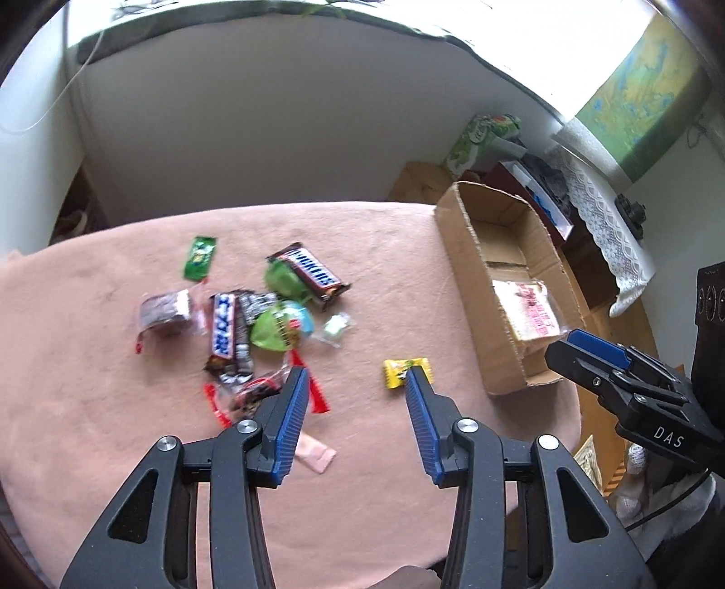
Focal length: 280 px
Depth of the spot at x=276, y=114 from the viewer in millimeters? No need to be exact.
543 millimeters.

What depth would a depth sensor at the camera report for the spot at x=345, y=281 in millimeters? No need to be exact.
277 millimeters.

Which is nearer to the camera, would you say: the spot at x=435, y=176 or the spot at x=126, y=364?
The spot at x=126, y=364.

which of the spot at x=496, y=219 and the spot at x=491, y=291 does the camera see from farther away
The spot at x=496, y=219.

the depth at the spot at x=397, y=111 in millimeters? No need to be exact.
631 millimeters.

